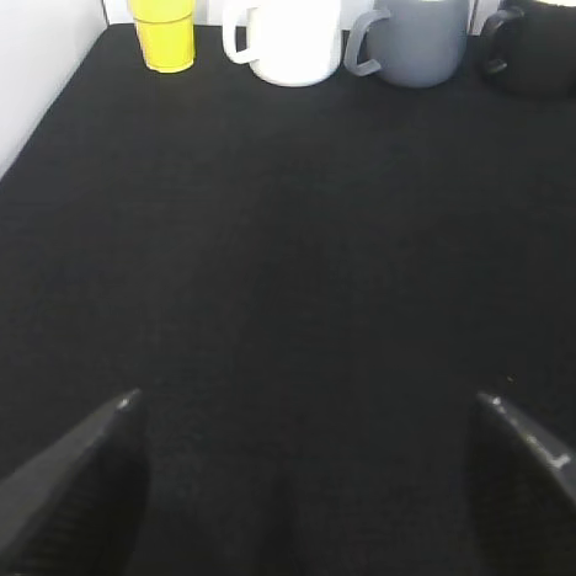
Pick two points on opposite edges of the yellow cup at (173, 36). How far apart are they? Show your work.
Real size ≈ 4.8 cm
Opposite edges: (138, 36), (193, 36)
Apparent size = 193 - 138 = 55 px
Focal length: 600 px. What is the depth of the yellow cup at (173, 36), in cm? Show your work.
Distance from the camera = focal length * real size / apparent size = 600 * 4.8 / 55 = 52.4 cm
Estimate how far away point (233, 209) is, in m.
0.414
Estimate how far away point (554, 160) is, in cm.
44.7
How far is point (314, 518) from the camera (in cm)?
26.6
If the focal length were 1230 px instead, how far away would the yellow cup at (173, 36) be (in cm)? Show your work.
Distance from the camera = focal length * real size / apparent size = 1230 * 4.8 / 55 = 107.3 cm
